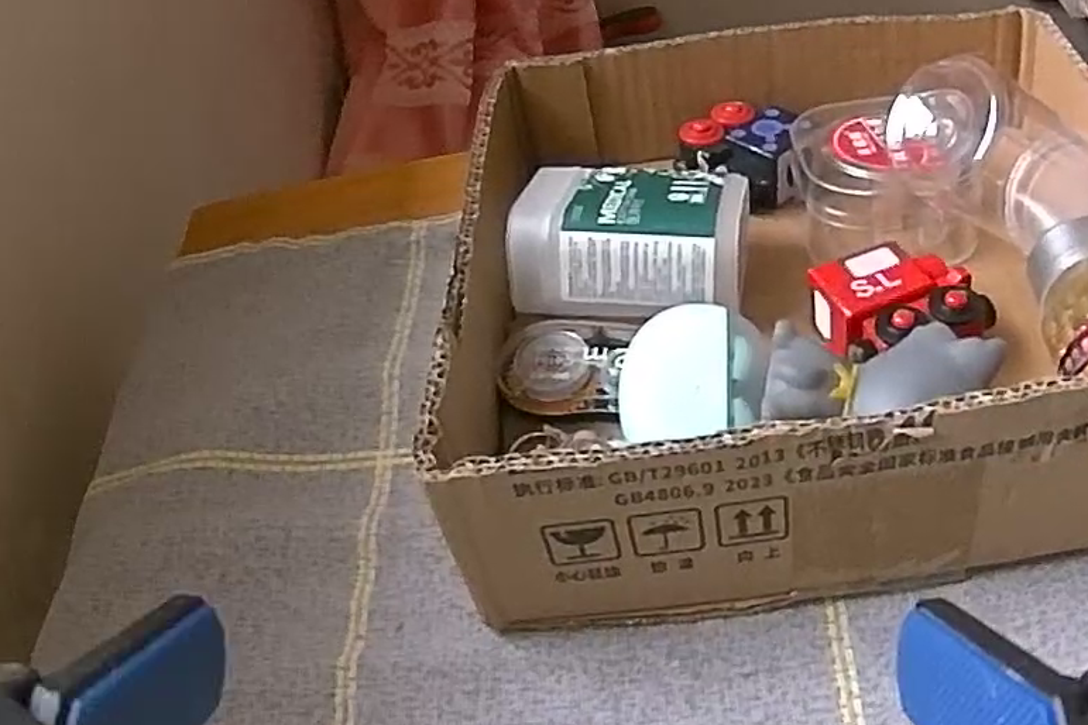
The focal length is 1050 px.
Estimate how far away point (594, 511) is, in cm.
28.1
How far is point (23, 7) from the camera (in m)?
0.477
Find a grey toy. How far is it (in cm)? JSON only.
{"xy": [937, 363], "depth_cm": 30.0}
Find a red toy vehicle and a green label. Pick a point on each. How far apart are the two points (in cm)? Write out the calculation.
Red toy vehicle: at (874, 294), depth ≈ 34.1 cm
Green label: at (679, 203), depth ≈ 36.8 cm
Offset across the image ≈ 7.1 cm
Depth offset = 36.8 - 34.1 = 2.7 cm
Straight-line distance = sqrt(offset across the image^2 + depth offset^2) = sqrt(7.1^2 + 2.7^2) = 7.6 cm
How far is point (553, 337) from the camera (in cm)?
37.3
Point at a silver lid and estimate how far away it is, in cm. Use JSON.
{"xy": [1085, 236], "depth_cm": 32.3}
